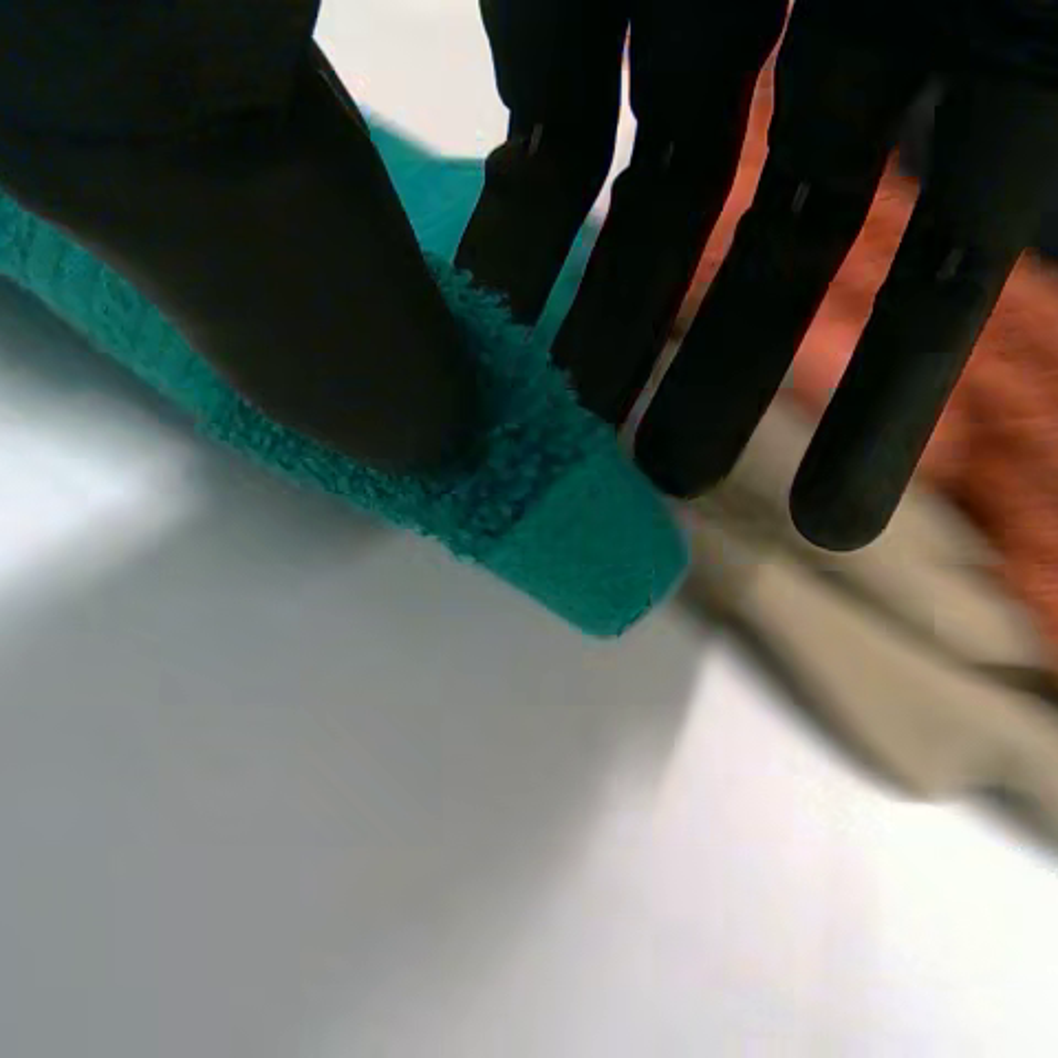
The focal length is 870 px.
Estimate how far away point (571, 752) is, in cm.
15.8
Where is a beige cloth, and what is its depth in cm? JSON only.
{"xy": [898, 640], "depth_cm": 18.7}
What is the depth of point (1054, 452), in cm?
17.0
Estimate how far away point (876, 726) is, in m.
0.193
